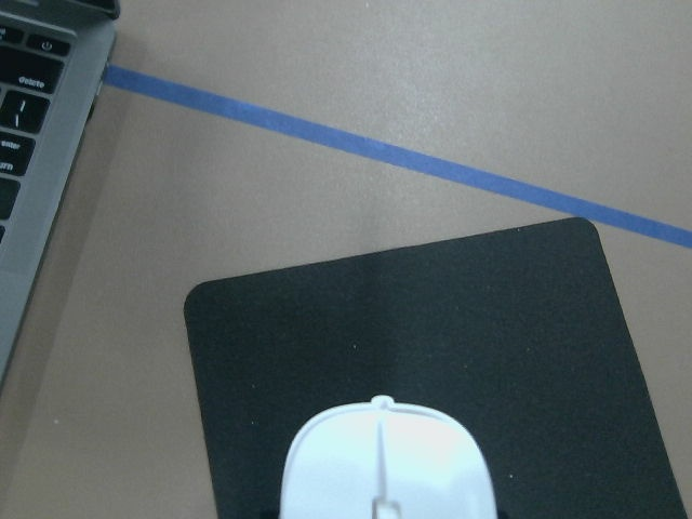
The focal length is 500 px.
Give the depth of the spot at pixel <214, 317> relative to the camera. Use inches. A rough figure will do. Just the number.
8
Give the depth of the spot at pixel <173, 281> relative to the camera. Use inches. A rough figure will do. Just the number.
8
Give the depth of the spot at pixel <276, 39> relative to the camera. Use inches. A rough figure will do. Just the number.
10
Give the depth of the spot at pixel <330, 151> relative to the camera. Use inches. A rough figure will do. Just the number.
9
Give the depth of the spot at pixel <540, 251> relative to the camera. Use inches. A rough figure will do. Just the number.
10
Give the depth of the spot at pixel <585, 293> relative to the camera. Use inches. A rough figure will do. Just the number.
10
